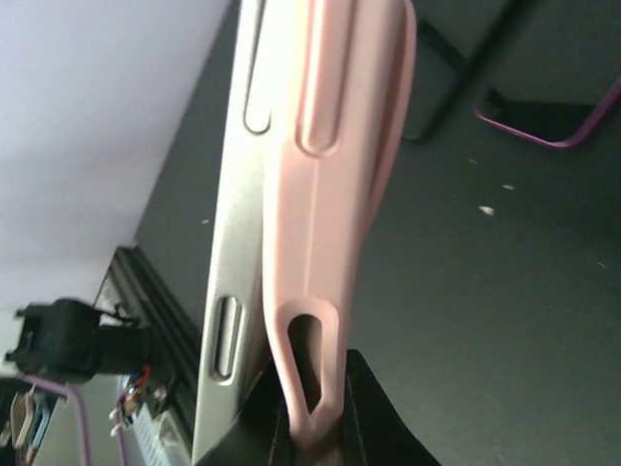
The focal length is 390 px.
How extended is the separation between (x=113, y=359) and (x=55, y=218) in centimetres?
35.8

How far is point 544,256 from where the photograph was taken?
0.211 metres

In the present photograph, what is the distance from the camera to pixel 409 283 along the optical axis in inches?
10.52

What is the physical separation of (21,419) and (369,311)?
37.92 inches

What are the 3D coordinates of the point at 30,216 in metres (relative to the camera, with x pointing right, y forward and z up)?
(-0.484, 0.663, 0.028)

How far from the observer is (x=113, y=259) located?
754 mm

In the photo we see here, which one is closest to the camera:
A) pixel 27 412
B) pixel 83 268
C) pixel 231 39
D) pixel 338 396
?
pixel 338 396

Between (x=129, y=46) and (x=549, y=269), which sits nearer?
(x=549, y=269)

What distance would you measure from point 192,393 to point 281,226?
0.432 meters

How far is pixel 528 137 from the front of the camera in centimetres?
23.3

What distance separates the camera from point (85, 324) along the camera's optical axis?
1.443ft

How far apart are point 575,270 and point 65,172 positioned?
0.746 m

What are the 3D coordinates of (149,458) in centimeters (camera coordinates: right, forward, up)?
(-18.9, 45.2, -26.5)

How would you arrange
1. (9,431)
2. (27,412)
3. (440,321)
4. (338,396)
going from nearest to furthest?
(338,396)
(440,321)
(27,412)
(9,431)

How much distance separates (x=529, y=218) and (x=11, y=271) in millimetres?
793

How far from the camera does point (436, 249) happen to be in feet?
0.852

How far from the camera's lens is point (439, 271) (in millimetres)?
253

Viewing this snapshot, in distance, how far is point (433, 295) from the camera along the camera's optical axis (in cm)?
25.2

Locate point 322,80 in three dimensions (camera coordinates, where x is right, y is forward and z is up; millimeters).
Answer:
(1, 42, 16)

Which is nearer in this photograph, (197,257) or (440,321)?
(440,321)

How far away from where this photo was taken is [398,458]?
0.051m

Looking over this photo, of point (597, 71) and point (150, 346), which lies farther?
point (150, 346)

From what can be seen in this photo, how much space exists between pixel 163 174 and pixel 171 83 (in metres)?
0.180
